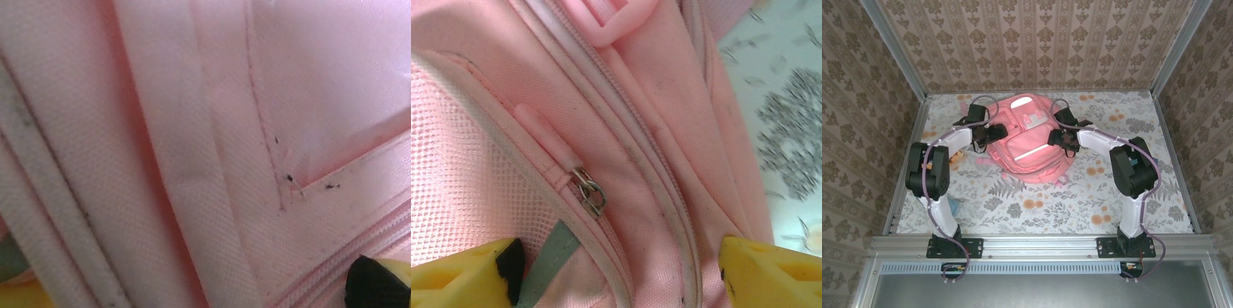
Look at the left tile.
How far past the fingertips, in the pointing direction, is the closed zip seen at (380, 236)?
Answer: 0.012 meters
